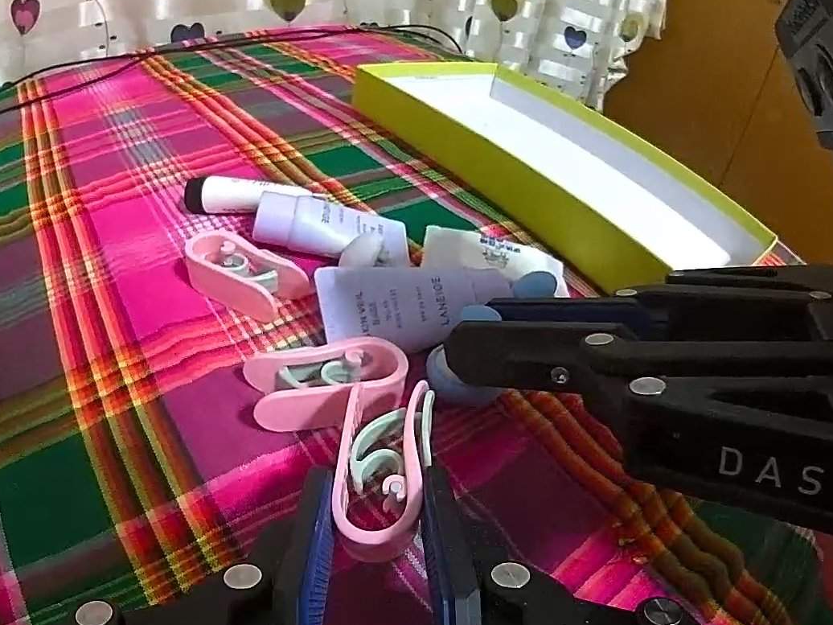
To centre the pink clip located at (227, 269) in a zoomed-in view, which direction should the image itself be dragged, right or left? Answer: right
Which way should I slide the picture under the crop box to centre the pink clip, right or left? Answer: right
